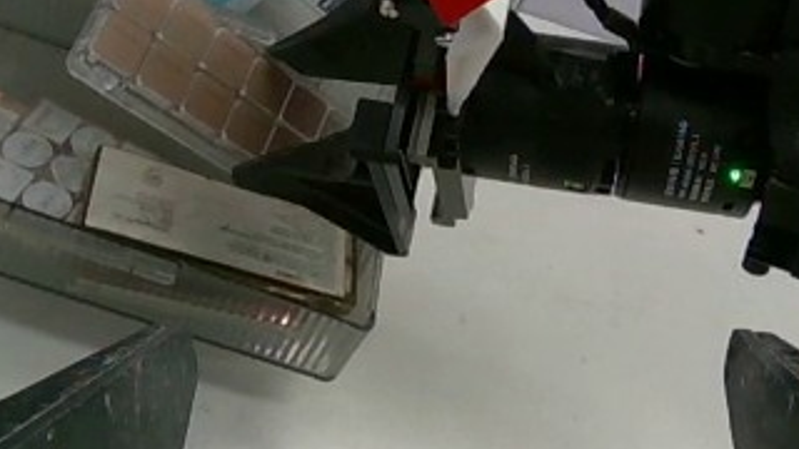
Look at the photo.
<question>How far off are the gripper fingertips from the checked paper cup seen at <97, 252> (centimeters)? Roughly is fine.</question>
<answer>I can't answer that: there isn't a checked paper cup in the photo.</answer>
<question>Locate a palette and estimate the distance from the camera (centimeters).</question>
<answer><198, 68>, 39 cm</answer>
